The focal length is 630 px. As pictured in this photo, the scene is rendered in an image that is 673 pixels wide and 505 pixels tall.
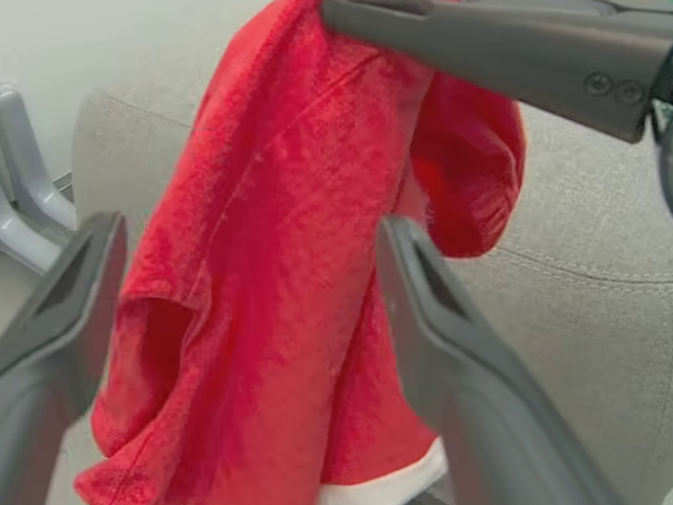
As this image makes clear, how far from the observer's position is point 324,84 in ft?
0.520

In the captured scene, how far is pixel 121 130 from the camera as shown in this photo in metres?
0.530

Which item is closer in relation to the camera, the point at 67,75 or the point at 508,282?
the point at 508,282

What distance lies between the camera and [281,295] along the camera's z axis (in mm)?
158

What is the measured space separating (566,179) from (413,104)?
11.26 inches

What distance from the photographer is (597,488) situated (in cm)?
7.2

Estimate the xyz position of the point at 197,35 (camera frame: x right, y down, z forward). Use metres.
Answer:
(-0.130, -0.206, 0.577)

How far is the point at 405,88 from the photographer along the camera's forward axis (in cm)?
16.4

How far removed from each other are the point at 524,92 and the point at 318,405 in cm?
8.8

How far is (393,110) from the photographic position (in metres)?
0.163

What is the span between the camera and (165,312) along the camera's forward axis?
14.9cm

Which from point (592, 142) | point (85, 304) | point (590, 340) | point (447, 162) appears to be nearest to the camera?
point (85, 304)

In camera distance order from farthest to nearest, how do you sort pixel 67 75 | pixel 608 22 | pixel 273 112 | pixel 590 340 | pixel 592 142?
pixel 67 75
pixel 592 142
pixel 590 340
pixel 273 112
pixel 608 22

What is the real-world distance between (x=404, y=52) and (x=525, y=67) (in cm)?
2.9

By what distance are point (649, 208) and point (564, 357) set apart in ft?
0.345

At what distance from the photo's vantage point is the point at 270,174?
0.520 ft

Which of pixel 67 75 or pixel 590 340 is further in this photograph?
pixel 67 75

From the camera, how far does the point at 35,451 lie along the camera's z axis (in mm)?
69

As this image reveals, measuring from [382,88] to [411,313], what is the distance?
0.272ft

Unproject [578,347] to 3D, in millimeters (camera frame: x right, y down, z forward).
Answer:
(138, 54, 399)

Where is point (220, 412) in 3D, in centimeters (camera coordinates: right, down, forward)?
(-2.9, 4.0, 16.0)

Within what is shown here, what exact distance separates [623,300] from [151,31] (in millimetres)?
759

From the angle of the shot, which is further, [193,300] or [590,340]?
[590,340]
